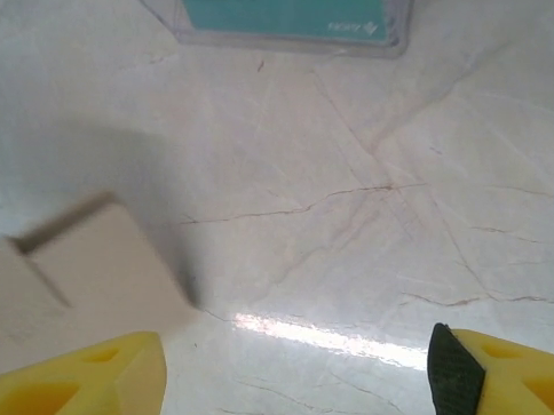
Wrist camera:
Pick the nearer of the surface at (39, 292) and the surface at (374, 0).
The surface at (374, 0).
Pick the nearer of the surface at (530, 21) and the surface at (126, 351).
The surface at (126, 351).
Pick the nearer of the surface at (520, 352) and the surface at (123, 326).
The surface at (520, 352).
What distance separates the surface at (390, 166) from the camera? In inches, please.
7.1 in.
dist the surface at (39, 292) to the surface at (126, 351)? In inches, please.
4.5 in.
